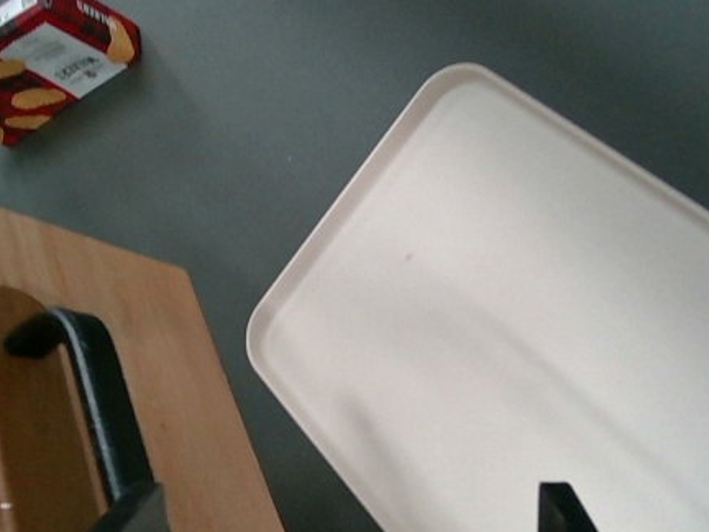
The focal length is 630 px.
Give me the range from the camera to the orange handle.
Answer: not in frame
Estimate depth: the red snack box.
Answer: 23.7 inches
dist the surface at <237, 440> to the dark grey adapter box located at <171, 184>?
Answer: not found
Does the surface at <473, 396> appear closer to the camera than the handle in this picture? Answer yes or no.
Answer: no
